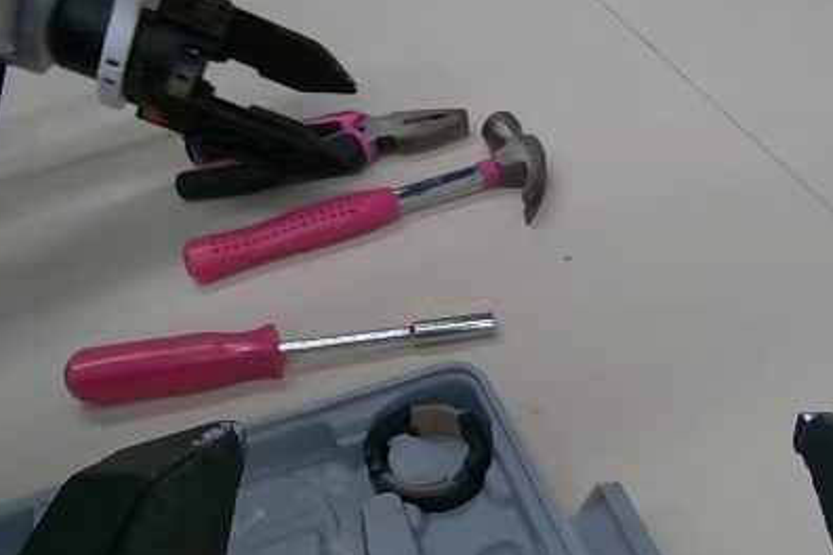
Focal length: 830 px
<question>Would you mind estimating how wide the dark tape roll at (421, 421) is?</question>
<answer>The dark tape roll at (421, 421): about 4.3cm.</answer>
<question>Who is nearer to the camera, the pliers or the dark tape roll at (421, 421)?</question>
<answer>The dark tape roll is in front.</answer>
